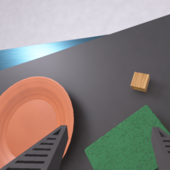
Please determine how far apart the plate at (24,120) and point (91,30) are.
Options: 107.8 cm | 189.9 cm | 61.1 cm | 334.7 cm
107.8 cm
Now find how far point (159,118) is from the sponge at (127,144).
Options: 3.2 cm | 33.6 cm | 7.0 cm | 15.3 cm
7.0 cm
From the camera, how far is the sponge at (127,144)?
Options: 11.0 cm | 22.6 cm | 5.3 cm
22.6 cm
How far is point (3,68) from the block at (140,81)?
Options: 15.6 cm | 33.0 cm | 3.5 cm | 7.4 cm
33.0 cm
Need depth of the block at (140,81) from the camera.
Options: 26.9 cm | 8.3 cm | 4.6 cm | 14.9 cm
26.9 cm
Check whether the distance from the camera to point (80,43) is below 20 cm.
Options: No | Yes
No
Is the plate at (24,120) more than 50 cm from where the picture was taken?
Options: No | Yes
No
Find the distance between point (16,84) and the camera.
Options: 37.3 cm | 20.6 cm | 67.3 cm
37.3 cm
